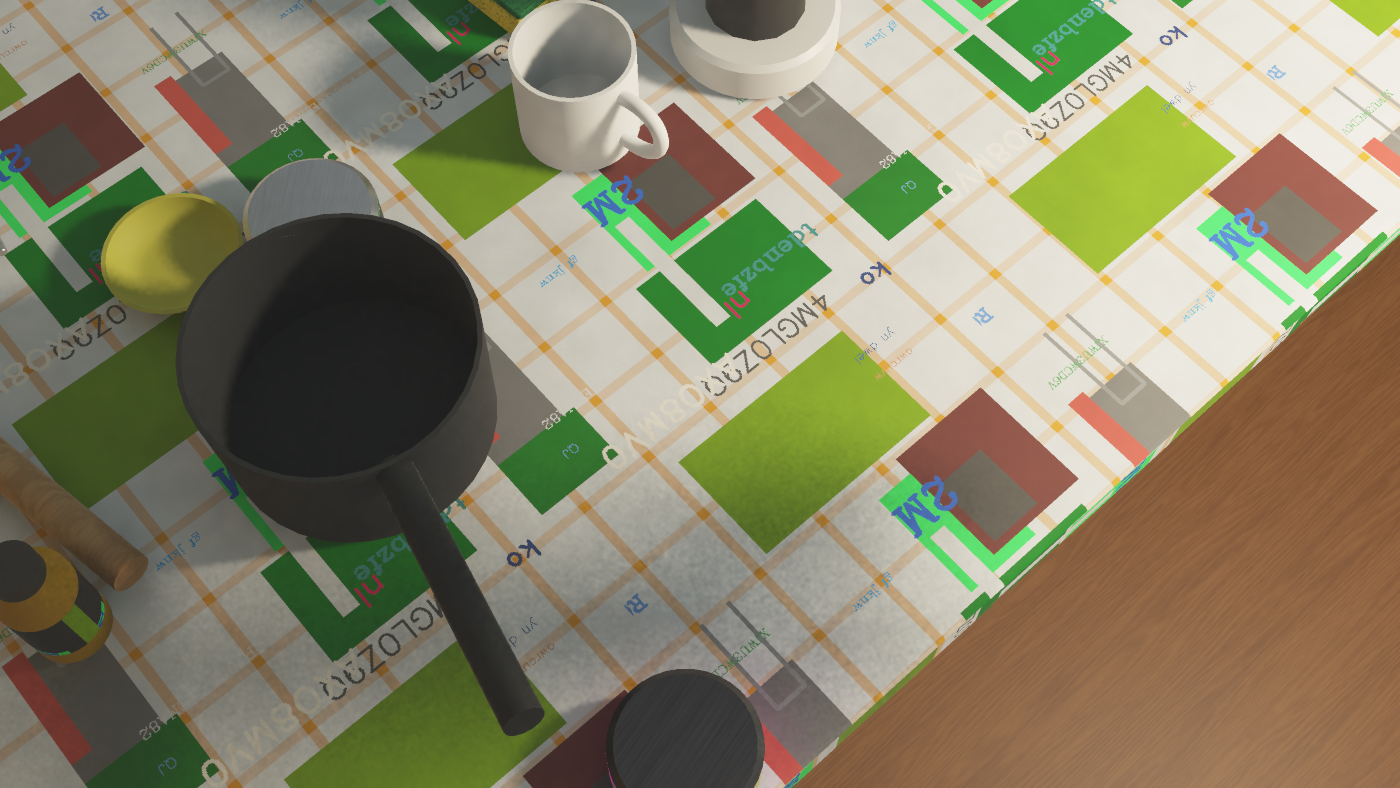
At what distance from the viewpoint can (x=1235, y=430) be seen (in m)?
1.795

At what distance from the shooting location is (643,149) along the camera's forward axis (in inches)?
40.52

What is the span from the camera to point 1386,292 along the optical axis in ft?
6.152

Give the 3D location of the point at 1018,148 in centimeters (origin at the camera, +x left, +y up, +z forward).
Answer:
(-21.2, 16.3, 106.1)

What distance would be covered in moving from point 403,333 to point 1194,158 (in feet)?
1.737

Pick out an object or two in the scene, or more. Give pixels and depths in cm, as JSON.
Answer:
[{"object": "mug", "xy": [576, 67], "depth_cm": 107.7}, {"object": "bottle", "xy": [51, 603], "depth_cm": 84.4}]

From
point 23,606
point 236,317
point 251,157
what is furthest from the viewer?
point 251,157

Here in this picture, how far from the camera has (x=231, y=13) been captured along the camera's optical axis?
3.643 feet

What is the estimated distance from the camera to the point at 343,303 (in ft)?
3.291

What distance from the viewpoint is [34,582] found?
0.829 metres

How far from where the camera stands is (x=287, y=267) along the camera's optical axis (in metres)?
0.952

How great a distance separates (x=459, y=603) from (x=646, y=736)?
13.0cm

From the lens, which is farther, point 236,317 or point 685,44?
point 685,44

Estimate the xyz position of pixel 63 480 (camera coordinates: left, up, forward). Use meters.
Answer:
(0.380, -0.052, 0.953)

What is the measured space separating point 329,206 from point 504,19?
0.193 meters

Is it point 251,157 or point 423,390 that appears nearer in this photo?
point 423,390

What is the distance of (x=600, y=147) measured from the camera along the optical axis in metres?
1.033

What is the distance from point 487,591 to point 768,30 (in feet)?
1.347
